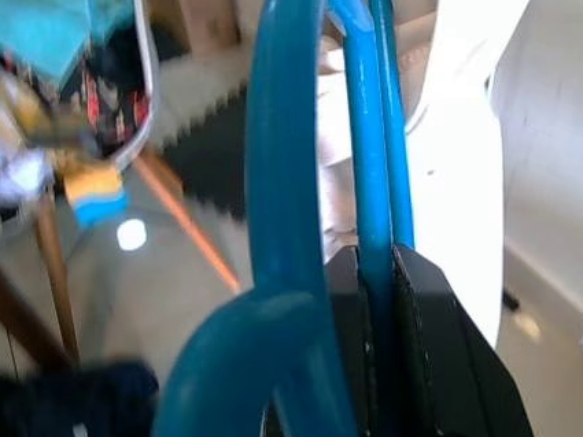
Depth estimate for the spot at (309, 96), please. I need it in cm. Answer in a sentence.
=> It's roughly 6.3 cm from the lens.
The spot at (445, 25) vs the spot at (120, 56): is the first one nearer the camera?
=> yes
Which is the far one, the spot at (36, 56) or the spot at (462, 206)? Answer in a sentence.
=> I'd go with the spot at (36, 56).
I want to know how far the spot at (360, 102) is from the spot at (445, 25). I need it in cm. Tell me briefly.
=> 3.1 cm
depth from camera for the spot at (107, 50)
I need it in cm. Tell me briefly.
=> 84.8 cm or so.
